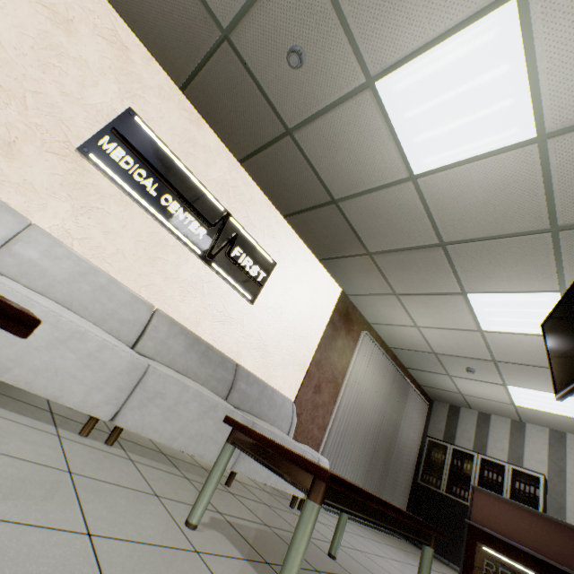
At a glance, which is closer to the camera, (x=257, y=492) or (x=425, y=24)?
(x=425, y=24)

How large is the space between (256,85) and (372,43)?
1204 millimetres

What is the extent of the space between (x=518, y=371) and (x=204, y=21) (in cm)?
665

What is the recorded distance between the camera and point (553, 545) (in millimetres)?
3232

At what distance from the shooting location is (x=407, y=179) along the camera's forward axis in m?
3.03

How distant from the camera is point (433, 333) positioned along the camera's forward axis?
5.21 meters

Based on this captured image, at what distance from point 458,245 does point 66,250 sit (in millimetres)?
4038

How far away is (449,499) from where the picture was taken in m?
6.16

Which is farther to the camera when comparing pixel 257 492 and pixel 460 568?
pixel 460 568

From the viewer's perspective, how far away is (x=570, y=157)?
226cm

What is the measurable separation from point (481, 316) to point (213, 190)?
13.8 ft

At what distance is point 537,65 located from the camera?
1.93 m

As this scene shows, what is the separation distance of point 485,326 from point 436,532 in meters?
3.44

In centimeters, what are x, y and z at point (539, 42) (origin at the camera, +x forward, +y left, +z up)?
(185, -162, 157)

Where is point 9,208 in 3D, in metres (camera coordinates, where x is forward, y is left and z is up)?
(2.24, 2.16, 0.61)

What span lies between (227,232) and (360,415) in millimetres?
4256

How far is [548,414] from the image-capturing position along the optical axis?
582 cm

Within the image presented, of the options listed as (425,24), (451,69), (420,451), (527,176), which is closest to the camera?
(425,24)

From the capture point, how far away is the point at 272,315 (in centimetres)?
422

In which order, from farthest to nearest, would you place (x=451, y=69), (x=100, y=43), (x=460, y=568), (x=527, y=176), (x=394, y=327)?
(x=394, y=327) → (x=460, y=568) → (x=100, y=43) → (x=527, y=176) → (x=451, y=69)

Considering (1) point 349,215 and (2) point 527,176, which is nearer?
(2) point 527,176

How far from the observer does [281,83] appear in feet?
9.11

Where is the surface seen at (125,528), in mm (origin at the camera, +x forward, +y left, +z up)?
(1158, 653, -975)
